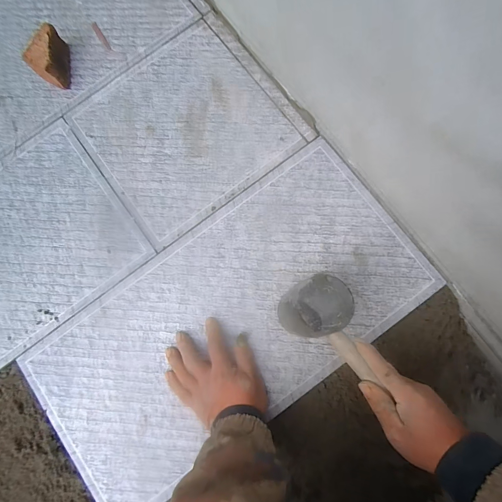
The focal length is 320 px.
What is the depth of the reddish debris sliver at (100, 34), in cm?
57.0
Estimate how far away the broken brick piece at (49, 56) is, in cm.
53.5
